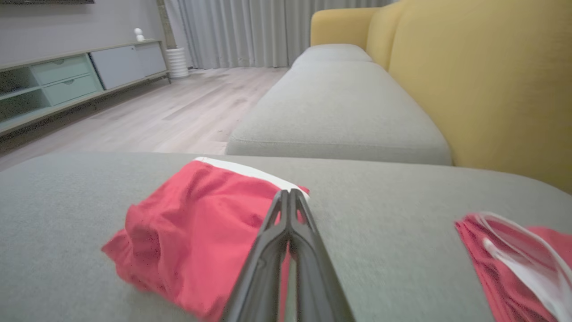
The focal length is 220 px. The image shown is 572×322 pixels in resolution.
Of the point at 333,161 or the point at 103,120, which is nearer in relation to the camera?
the point at 333,161

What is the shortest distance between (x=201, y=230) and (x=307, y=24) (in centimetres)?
364.2

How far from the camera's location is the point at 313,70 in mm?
1065

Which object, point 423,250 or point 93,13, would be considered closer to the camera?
point 423,250

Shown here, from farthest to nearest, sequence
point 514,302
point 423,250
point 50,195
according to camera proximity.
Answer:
point 50,195, point 423,250, point 514,302

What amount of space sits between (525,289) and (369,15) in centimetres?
270.2

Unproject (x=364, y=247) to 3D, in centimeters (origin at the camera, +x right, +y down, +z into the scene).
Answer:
(7.8, 6.7, 21.7)

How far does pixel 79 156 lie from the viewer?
0.445m

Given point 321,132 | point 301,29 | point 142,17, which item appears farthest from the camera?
point 301,29

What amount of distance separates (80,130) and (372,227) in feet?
7.212

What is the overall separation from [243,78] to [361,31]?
1467 millimetres

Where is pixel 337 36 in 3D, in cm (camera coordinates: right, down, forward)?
(55.1, -153.3, 234.8)

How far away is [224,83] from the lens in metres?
2.598

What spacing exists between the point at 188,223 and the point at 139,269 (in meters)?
0.049

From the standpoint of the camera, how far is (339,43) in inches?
91.52

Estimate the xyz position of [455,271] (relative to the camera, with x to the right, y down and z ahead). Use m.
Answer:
(0.153, 0.083, 0.193)

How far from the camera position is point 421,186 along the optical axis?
299 millimetres

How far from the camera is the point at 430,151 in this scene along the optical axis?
48.4cm

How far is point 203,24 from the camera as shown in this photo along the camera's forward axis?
3269mm

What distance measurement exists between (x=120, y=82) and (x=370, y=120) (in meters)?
2.515

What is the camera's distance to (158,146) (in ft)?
4.336

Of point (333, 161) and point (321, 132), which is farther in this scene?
point (321, 132)

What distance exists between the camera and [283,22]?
3.081 m
